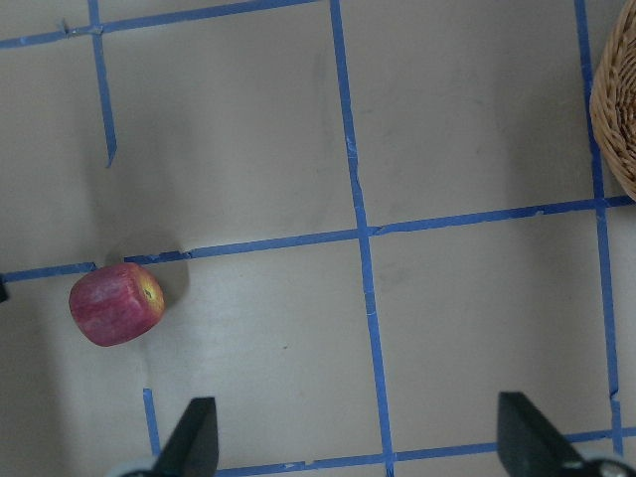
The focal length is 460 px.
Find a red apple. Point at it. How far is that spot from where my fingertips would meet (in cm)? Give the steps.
Where the fingertips would meet: at (354, 404), depth ≈ 16.0 cm
Red apple: at (115, 302), depth ≈ 42.4 cm
Forward = object depth - fingertip depth = 42.4 - 16.0 = 26.4 cm
Right of the fingertips ≈ -19.9 cm
Down from the fingertips ≈ 0.1 cm
Straight-line distance = √(forward² + right² + down²) = √(26.4² + (-19.9)² + 0.1²) = 33.1 cm
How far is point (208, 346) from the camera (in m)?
0.486
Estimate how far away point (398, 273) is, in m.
0.471
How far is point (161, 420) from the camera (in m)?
0.494
